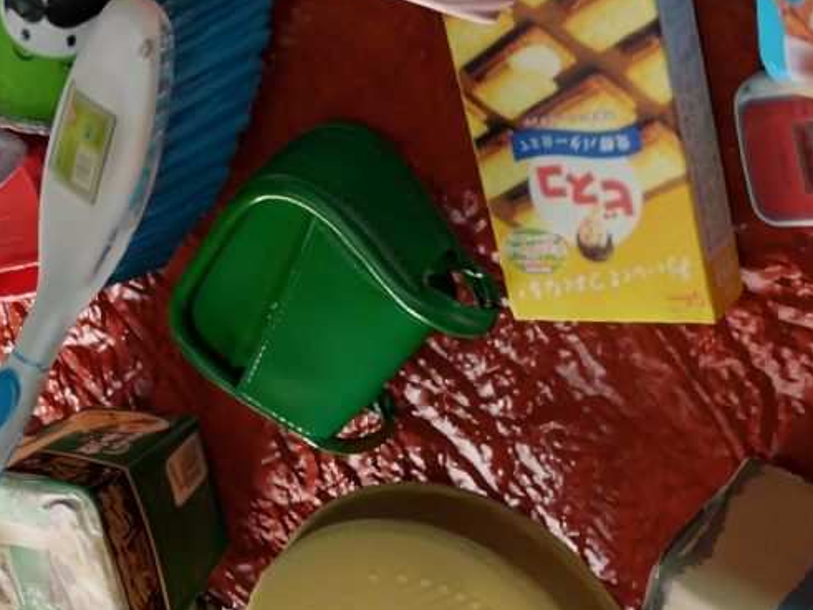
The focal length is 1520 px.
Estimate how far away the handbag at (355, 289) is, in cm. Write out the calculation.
Opposite edges: (415, 173), (213, 383)
Actual size ~ 12.5 cm
Size in the image = sqrt((415 - 213)**2 + (383 - 173)**2) = 291 px
Distance = focal length * actual size / size in the image = 1520 * 12.5 / 291 = 65.3 cm
